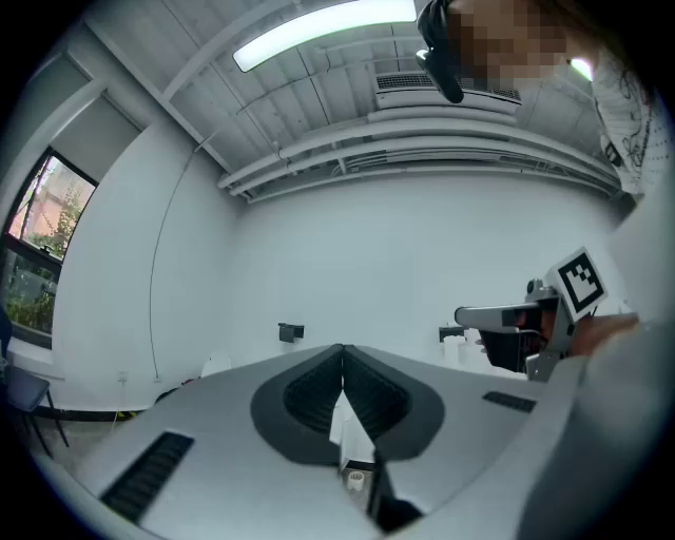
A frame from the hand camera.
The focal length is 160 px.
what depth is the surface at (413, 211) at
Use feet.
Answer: 4.1
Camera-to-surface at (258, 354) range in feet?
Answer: 3.9
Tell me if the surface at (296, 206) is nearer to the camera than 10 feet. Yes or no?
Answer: Yes
